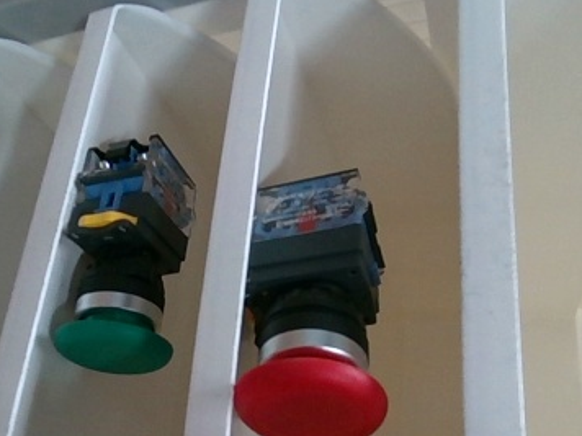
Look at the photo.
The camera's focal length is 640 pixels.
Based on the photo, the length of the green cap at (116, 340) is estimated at 3cm.
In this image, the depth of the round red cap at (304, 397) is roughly 15cm.
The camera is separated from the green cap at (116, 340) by 19cm.
